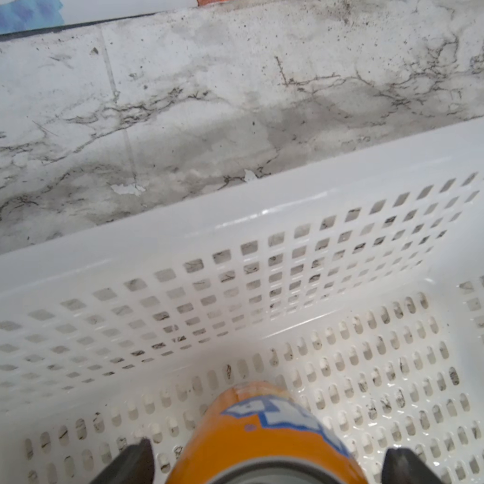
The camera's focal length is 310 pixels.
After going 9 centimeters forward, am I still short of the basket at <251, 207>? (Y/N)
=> N
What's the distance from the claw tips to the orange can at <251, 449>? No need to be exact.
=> 2 centimeters
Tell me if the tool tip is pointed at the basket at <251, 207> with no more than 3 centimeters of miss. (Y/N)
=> N
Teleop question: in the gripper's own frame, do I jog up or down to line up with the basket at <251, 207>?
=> up
